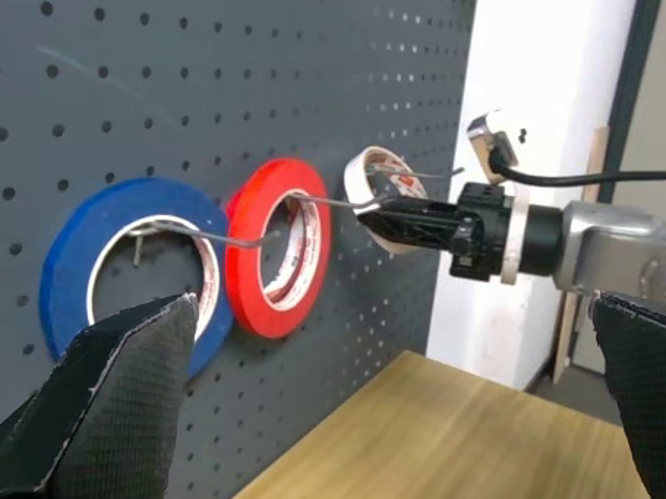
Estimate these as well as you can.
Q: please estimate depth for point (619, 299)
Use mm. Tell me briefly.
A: The range from the camera to point (619, 299) is 97mm.
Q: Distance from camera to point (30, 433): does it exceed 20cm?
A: no
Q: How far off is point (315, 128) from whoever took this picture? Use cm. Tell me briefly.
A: Point (315, 128) has a depth from the camera of 42.5cm.
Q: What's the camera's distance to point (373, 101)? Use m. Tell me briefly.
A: Point (373, 101) is at a depth of 0.487m.
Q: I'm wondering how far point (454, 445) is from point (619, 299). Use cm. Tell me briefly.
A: Point (454, 445) lies at a distance from point (619, 299) of about 44.2cm.
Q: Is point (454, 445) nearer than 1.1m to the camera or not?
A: yes
